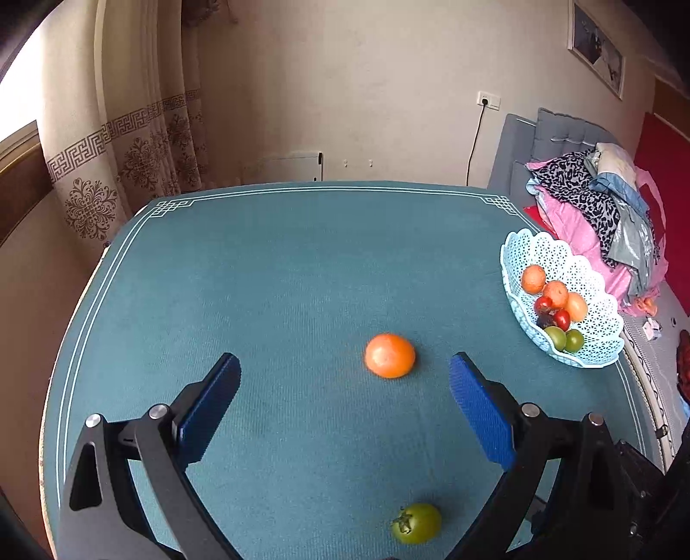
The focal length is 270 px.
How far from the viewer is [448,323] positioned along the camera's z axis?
264mm

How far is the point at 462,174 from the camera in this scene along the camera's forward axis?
146.3 cm

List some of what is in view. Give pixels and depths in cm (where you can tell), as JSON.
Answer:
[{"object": "loose orange", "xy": [390, 356], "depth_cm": 20.3}, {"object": "green tomato", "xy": [417, 522]}, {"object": "bench", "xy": [302, 267], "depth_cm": 30.2}]

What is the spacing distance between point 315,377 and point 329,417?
1.46 inches

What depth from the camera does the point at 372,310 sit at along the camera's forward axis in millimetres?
269

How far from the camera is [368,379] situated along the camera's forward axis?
0.218 metres

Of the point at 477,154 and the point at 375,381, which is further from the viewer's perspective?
the point at 477,154

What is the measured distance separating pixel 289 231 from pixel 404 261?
0.157m

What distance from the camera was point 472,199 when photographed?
0.469 m

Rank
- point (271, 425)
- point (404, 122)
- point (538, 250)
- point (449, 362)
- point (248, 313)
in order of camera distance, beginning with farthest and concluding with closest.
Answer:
point (404, 122) → point (538, 250) → point (248, 313) → point (449, 362) → point (271, 425)

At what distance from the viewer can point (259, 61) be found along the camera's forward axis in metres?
0.849

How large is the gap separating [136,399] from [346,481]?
19.8cm

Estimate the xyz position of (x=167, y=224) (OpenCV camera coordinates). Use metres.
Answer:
(-0.272, -0.092, 0.344)

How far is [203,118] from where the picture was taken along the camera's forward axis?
981 mm

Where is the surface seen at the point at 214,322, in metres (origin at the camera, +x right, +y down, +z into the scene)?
(-0.126, 0.039, 0.241)

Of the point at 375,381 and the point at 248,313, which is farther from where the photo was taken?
the point at 248,313

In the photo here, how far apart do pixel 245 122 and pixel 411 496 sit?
141.5cm

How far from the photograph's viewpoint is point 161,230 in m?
0.331
